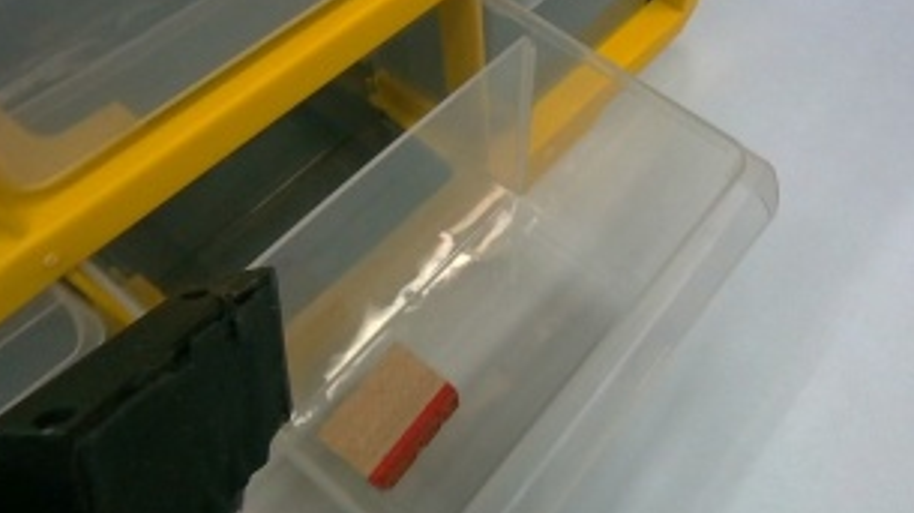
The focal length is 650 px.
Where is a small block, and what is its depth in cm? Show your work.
Position in the image: (394, 412)
Edge pixels: (350, 464), (429, 366)
Apparent size = √((429 - 350)² + (464 - 366)²) = 126 px
Physical size ≈ 3.5 cm
Distance = focal length × physical size / apparent size = 650 × 3.5 / 126 = 18.1 cm
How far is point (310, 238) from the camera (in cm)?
15.1
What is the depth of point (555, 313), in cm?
24.7
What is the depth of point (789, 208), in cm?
27.5
